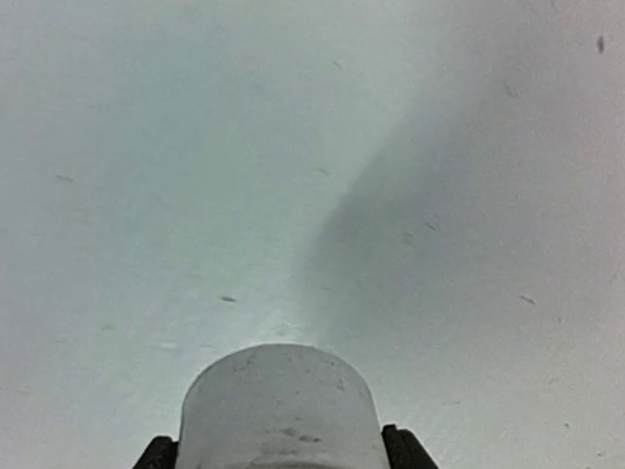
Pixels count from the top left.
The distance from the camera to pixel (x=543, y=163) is 0.180 meters.
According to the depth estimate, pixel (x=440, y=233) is 0.186 meters from the camera.
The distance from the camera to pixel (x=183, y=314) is 0.202 meters.
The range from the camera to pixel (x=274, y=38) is 0.195 meters.
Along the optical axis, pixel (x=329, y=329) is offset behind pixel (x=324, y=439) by 0.117 meters.
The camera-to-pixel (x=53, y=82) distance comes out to 0.211 meters.
